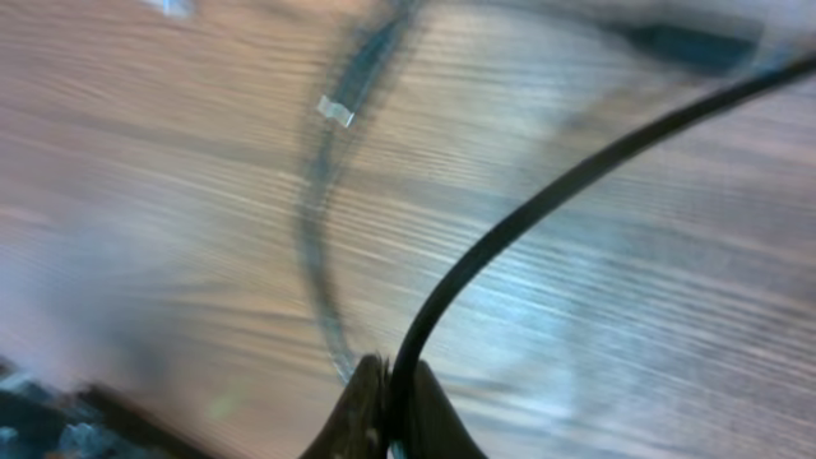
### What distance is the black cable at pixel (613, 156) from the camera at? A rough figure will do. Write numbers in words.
fourteen centimetres

